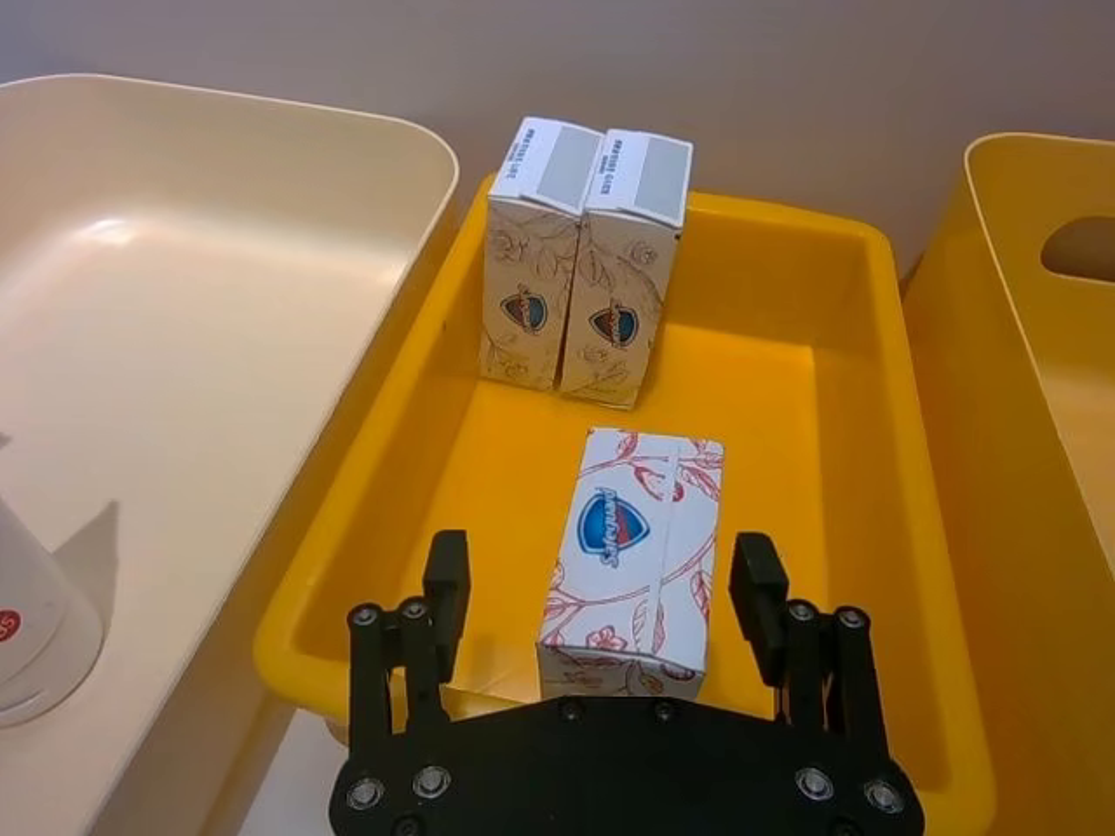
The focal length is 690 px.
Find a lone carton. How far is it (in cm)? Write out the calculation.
Location: (631, 554)
Opposite edges: (557, 560), (712, 574)
Size in the image = sqrt((712 - 557)**2 + (574 - 560)**2) = 156 px
True size ~ 3.4 cm
Depth = focal length * true size / size in the image = 690 * 3.4 / 156 = 15.0 cm
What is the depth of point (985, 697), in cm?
17.4
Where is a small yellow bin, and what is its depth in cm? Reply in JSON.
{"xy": [809, 408], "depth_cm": 31.8}
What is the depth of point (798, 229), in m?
0.298
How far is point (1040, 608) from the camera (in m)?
0.159
